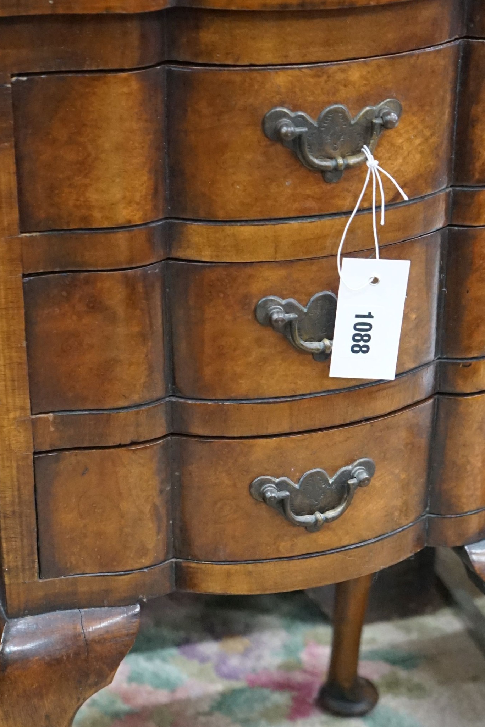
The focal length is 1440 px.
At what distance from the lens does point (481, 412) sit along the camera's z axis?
1.02m

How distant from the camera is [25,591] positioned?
973 millimetres

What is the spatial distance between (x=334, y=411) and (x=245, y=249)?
0.14 m

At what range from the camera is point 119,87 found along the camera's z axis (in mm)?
851

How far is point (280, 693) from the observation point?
1.59 meters

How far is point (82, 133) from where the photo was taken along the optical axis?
0.86 meters

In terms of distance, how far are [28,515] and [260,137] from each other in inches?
11.3

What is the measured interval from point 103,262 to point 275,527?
0.23 metres

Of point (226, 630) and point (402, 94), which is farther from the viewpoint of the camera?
point (226, 630)

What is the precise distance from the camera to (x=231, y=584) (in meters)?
1.01

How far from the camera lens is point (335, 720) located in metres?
1.54

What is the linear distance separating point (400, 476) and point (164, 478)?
6.8 inches

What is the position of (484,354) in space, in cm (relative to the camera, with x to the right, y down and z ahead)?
(17, -1, 100)

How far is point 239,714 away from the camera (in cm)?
155

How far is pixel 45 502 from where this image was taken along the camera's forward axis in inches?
37.3

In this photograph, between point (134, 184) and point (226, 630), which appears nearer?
point (134, 184)

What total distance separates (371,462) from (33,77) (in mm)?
348

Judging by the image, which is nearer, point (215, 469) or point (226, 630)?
point (215, 469)

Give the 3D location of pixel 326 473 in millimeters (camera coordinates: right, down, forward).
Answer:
(57, 76, 985)

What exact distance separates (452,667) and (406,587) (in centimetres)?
12

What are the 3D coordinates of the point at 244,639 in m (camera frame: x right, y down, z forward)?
(0.00, 0.32, 1.67)
